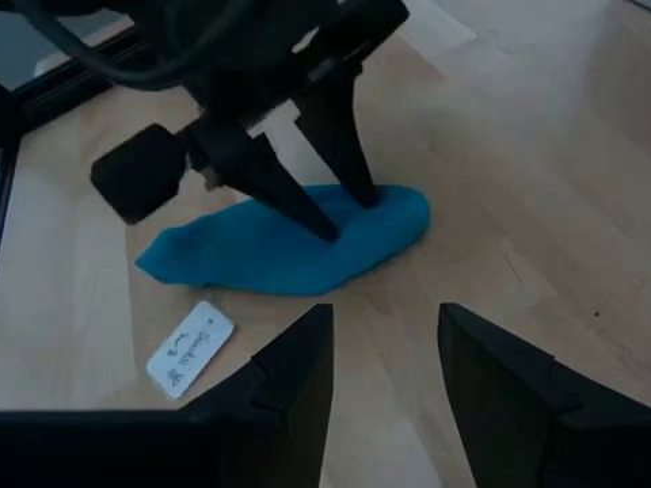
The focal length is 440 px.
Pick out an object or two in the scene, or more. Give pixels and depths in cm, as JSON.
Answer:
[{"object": "teal garment", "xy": [286, 251], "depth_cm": 26.5}]

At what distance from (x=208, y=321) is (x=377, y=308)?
104mm

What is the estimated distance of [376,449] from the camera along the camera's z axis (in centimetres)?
19.7

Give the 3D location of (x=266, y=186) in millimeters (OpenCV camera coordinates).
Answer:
(-30, -29, 225)

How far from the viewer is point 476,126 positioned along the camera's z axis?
284 mm

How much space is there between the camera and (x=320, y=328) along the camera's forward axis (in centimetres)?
9.0

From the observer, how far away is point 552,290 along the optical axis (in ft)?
0.680

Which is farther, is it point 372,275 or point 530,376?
point 372,275

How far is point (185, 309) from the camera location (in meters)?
0.281

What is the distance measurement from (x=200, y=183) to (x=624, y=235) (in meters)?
0.285

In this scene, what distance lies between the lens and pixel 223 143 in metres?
0.210

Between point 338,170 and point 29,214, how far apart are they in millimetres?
317

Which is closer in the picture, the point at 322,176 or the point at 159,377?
the point at 159,377

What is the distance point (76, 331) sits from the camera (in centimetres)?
30.4

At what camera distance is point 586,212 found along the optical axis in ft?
0.733

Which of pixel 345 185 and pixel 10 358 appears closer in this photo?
pixel 345 185

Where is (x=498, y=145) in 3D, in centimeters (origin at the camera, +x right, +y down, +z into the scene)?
(10.7, -6.1, 26.9)

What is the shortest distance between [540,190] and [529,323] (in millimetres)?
80
